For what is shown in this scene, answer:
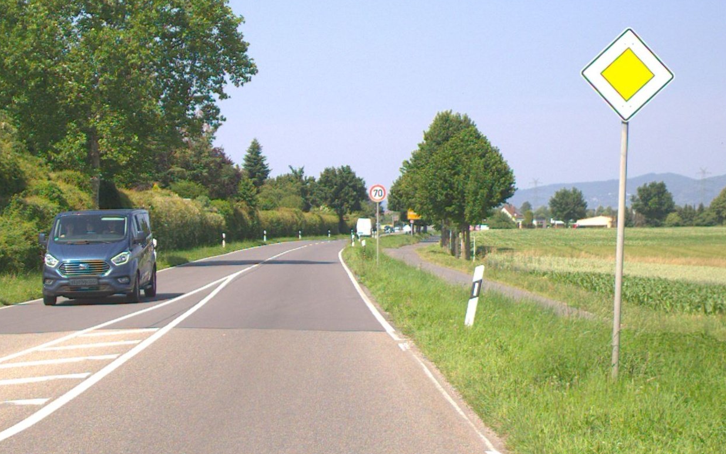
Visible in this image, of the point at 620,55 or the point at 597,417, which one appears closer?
the point at 597,417

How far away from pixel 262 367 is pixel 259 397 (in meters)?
3.77

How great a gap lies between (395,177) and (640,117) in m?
52.2

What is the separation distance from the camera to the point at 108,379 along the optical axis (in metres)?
19.6

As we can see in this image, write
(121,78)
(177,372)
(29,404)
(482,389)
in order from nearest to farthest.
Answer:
(29,404)
(482,389)
(177,372)
(121,78)

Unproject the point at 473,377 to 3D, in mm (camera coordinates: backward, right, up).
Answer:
(-19669, 1078, -1459)

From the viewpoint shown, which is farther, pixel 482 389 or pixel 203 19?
pixel 203 19

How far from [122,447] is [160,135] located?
64332mm

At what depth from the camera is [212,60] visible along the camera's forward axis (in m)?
79.4

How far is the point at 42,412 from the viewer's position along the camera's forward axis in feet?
52.8

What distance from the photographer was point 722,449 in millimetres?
12392

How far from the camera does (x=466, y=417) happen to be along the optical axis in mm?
16185

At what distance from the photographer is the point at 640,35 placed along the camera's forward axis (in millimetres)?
17517

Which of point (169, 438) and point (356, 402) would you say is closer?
point (169, 438)

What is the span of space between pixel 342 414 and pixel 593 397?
227cm

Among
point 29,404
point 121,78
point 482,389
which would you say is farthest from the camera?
point 121,78

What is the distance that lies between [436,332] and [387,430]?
39.7ft

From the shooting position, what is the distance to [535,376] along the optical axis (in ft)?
58.7

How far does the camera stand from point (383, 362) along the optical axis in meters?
22.5

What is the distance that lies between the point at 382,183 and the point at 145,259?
1118 inches

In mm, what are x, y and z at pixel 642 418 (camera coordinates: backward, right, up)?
(-13720, 1893, -1289)

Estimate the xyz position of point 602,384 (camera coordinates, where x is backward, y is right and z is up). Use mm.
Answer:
(-16521, 1955, -1278)

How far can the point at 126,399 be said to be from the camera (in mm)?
17467
